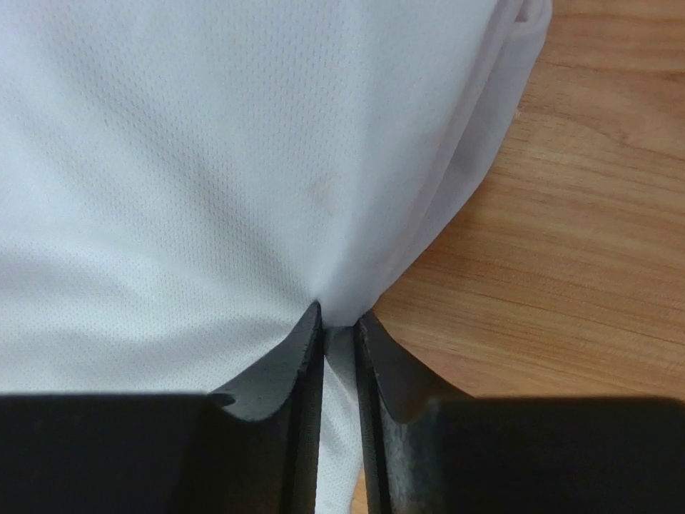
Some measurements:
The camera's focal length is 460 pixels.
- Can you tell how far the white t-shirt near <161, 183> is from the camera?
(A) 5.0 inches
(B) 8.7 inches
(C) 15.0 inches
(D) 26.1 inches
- (A) 5.0 inches
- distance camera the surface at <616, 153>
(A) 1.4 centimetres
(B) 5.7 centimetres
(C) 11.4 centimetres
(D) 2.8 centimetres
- (C) 11.4 centimetres
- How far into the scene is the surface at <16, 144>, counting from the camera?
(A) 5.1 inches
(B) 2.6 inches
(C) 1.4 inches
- (A) 5.1 inches
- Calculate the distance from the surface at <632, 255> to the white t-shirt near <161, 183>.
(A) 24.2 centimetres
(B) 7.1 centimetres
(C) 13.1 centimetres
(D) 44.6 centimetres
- (C) 13.1 centimetres
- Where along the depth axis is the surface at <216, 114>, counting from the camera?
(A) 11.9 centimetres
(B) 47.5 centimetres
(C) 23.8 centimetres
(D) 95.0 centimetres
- (A) 11.9 centimetres
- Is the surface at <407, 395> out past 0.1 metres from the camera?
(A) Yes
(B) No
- (B) No
